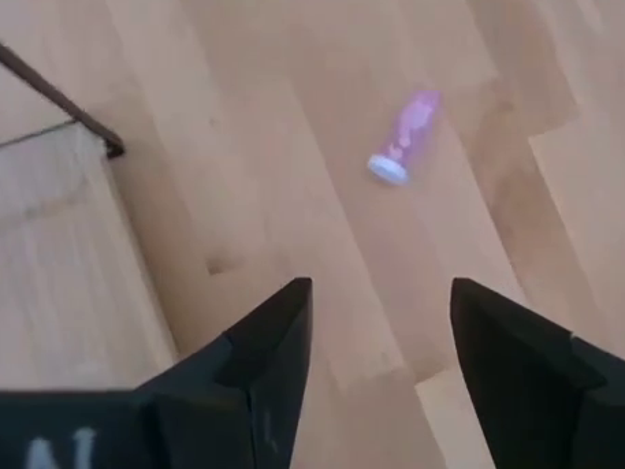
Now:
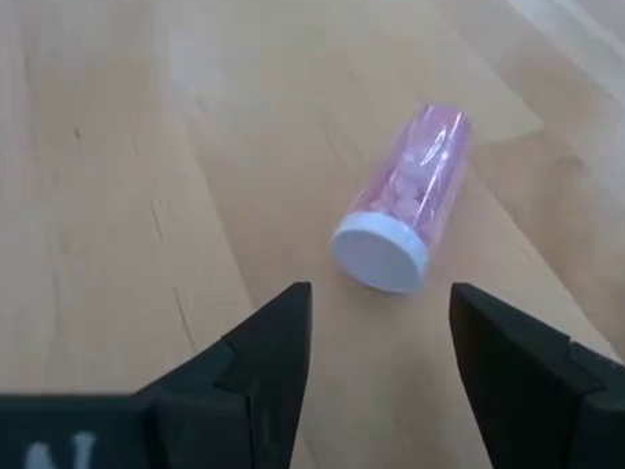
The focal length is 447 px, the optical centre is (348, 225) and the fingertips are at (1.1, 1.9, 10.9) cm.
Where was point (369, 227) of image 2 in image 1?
[383, 165]
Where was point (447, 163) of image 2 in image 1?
[426, 124]
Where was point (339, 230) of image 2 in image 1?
[371, 161]
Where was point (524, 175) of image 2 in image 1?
[474, 113]
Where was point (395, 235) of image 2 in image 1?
[394, 169]
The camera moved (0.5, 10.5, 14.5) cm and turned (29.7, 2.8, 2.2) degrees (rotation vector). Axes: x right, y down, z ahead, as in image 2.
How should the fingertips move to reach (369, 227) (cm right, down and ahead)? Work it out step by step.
Match in image 1: (383, 165)
Lens distortion: small
Corrected for the turn = (383, 165) rotated by (-29.7, -2.8, -2.2) degrees = (364, 405)
Parallax in y = 405 − 227 = 178 px
Pixels from centre = 405 − 225 = 180 px
Depth = (focal length × move down − pixels from centre × move ahead) ÷ parallax = (447 × 10.5 − 180 × 14.5) ÷ 178 = (4693.5 − 2610) ÷ 178 = 2083.5 ÷ 178 = 11.7 cm
Right of the camera = (x − centre x) × depth ÷ focal length = (369 − 348) × 11.7 ÷ 447 = 0.5 cm
Down from the camera = (y − centre y) × depth ÷ focal length = (227 − 225) × 11.7 ÷ 447 = 0.1 cm
Offset = (right, down, depth) − fingertips = (0.5, 0.1, 11.7) − (1.1, 1.9, 10.9) = (-0.6, -1.8, 0.8) cm
Would closing now pinch that exact spot? maybe
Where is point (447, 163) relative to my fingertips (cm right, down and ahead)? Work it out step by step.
Match in image 1: (426, 124)
Lens distortion: small
Corrected for the turn = (426, 124) rotated by (-29.7, -2.8, -2.2) degrees = (405, 359)
Parallax in y = 359 − 163 = 196 px
Pixels from centre = 359 − 225 = 134 px
Depth = (focal length × move down − pixels from centre × move ahead) ÷ parallax = (447 × 10.5 − 134 × 14.5) ÷ 196 = (4693.5 − 1943) ÷ 196 = 2750.5 ÷ 196 = 14.0 cm
Right of the camera = (x − centre x) × depth ÷ focal length = (447 − 348) × 14.0 ÷ 447 = 3.1 cm
Down from the camera = (y − centre y) × depth ÷ focal length = (163 − 225) × 14.0 ÷ 447 = -1.9 cm
Offset = (right, down, depth) − fingertips = (3.1, -1.9, 14.0) − (1.1, 1.9, 10.9) = (2.0, -3.8, 3.1) cm
Would closing now pinch that exact spot? no
